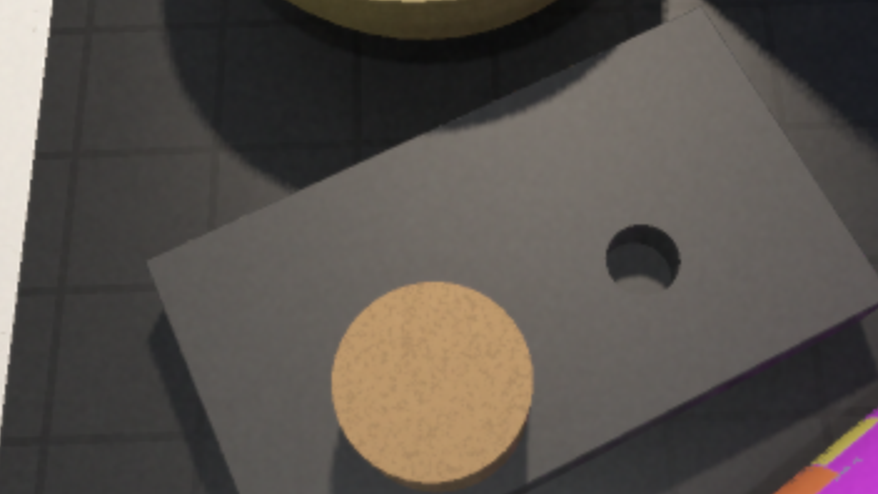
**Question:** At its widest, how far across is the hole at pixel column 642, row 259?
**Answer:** roughly 1.9 cm

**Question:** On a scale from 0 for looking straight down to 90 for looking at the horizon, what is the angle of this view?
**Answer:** roughly 18°

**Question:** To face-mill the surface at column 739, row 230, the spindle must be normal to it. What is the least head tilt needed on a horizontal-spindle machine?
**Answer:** roughly 90°

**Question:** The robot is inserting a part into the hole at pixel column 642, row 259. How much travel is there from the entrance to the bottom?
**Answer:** roughly 1.5 cm

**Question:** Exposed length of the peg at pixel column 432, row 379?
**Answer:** roughly 2.5 cm

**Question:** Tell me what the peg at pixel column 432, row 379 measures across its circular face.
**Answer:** roughly 4.5 cm

